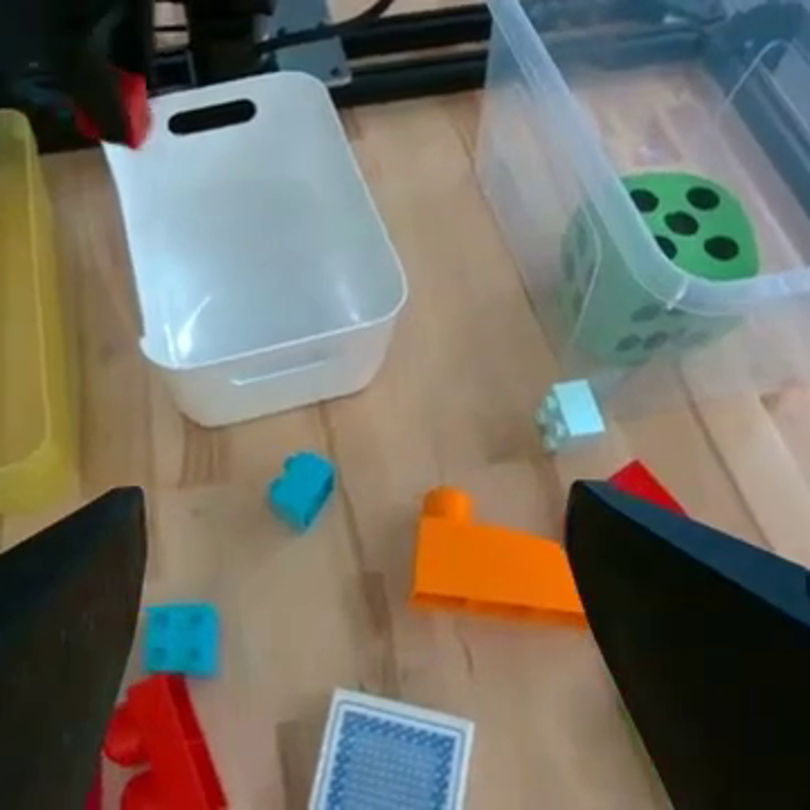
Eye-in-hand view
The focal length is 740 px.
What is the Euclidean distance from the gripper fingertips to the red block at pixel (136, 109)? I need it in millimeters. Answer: 302 mm
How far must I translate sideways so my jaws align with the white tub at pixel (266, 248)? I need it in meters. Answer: 0.04 m to the left
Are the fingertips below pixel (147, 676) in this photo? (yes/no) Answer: No
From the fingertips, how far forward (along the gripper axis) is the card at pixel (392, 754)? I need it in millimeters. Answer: 154 mm
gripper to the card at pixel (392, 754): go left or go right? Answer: Right
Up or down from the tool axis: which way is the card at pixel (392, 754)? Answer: Down
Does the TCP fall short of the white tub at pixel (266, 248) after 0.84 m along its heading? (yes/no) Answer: No
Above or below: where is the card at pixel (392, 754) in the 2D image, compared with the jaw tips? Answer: Below
